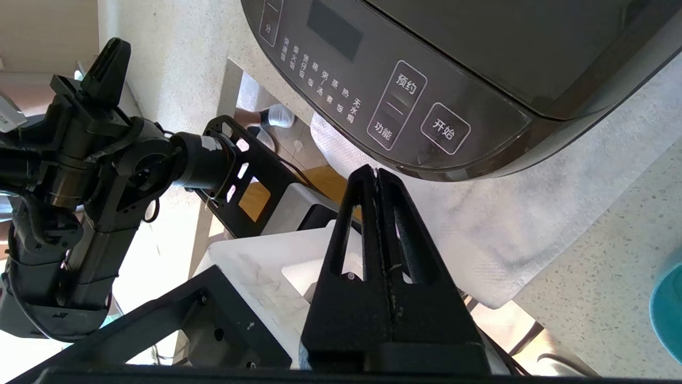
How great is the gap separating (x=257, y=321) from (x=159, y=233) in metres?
0.856

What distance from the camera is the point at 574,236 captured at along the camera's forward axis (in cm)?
32.5

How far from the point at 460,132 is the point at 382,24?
69 mm

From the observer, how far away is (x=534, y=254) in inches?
13.90

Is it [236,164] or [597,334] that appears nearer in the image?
[597,334]

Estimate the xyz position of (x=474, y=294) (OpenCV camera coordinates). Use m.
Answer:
(0.157, 0.120, 0.408)

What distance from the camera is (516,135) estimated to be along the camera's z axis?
5.98 inches

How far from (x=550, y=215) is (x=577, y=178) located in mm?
45

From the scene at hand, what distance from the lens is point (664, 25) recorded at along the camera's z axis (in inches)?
4.47

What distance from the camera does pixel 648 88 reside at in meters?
0.260

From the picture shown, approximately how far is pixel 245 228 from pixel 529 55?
51.3 cm

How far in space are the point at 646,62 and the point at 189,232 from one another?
86.7 cm

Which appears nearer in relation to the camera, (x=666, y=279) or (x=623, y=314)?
(x=666, y=279)

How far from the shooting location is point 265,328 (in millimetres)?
232

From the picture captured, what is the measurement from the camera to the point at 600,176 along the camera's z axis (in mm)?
295

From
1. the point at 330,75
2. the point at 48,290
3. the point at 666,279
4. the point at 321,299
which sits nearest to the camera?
the point at 321,299

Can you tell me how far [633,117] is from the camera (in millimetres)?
270

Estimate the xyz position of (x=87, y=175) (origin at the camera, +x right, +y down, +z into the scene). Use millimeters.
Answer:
(-317, -22, 424)

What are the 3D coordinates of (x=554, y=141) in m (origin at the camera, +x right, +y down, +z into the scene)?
(0.096, -0.023, 0.155)

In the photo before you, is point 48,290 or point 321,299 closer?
point 321,299

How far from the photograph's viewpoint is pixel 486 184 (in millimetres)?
363

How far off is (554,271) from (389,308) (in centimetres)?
34.5

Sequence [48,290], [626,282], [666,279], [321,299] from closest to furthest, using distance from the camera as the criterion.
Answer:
1. [321,299]
2. [666,279]
3. [626,282]
4. [48,290]
